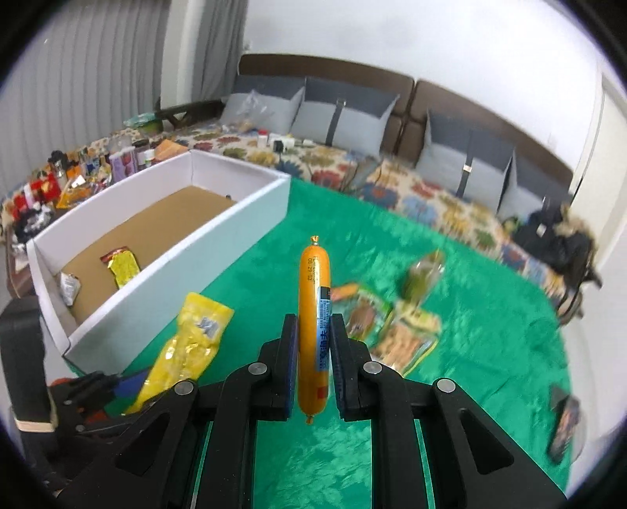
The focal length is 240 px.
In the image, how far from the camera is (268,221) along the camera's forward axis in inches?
18.33

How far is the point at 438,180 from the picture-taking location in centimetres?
113.9

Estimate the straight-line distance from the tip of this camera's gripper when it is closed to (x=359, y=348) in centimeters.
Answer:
4.1

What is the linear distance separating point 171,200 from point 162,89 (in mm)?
1646

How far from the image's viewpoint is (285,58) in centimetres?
121.9

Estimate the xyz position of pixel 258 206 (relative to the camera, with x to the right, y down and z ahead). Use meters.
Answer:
(-0.088, -0.093, 0.403)

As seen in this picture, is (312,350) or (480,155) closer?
(312,350)

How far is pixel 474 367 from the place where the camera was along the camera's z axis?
0.308 meters

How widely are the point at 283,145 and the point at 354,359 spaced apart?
1162 mm

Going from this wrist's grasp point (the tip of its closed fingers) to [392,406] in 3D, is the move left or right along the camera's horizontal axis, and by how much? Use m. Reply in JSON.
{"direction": "right", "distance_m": 0.022}

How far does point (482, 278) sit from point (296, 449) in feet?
1.818

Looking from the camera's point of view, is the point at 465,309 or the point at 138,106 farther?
the point at 138,106

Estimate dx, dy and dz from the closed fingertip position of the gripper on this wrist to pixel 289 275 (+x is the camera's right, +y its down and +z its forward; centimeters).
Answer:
(-3.5, -1.0, 27.6)

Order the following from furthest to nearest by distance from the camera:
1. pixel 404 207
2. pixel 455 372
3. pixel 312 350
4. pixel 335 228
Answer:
pixel 404 207 → pixel 335 228 → pixel 455 372 → pixel 312 350

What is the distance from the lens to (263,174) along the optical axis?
475 mm

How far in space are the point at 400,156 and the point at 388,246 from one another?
3.469ft

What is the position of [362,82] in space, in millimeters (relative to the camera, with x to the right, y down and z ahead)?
(325, -1083, 1153)

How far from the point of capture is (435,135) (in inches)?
42.28

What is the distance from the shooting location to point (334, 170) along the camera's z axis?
0.993 meters

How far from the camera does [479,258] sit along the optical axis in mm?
555

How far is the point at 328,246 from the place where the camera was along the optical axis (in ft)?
1.579

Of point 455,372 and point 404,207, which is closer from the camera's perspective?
point 455,372

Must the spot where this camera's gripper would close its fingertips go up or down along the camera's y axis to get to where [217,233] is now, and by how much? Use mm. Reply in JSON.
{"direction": "up", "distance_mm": 74}

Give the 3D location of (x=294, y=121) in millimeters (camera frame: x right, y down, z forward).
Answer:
(-92, -839, 1294)

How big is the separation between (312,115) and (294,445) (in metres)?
1.445

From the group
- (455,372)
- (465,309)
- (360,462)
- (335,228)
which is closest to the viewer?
(360,462)

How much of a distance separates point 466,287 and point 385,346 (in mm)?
296
